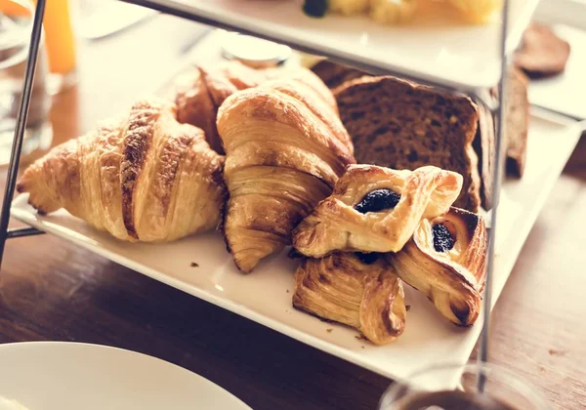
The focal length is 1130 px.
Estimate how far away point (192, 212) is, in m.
0.659
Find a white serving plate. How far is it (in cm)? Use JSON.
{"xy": [277, 268], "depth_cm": 65.3}
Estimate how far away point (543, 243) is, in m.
0.724
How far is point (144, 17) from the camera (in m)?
0.927
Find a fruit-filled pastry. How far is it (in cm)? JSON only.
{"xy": [375, 210], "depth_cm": 60.8}
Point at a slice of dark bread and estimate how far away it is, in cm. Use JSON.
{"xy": [412, 129], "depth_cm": 71.0}
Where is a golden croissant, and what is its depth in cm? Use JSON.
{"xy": [134, 178], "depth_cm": 63.9}
